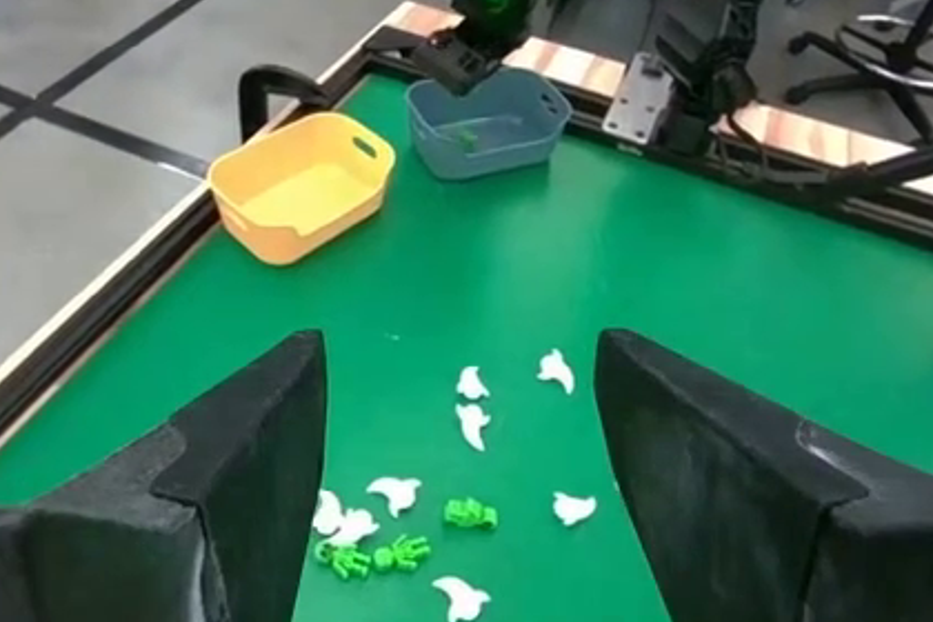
Q1. I need the offset from my fingertips to the white ghost at (469, 598) along my own left/right, up/down and forward/back axes.
A) right: 0.035 m, up: 0.303 m, forward: 0.245 m B) left: 0.035 m, down: 0.303 m, forward: 0.245 m C) right: 0.035 m, down: 0.303 m, forward: 0.245 m D) left: 0.035 m, up: 0.303 m, forward: 0.245 m
A1. C

